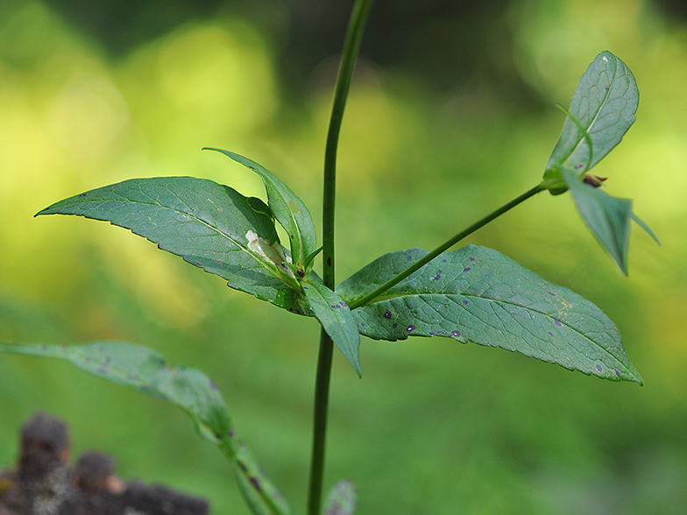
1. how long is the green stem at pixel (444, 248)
2.1 in
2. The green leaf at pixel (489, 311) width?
0.9 in
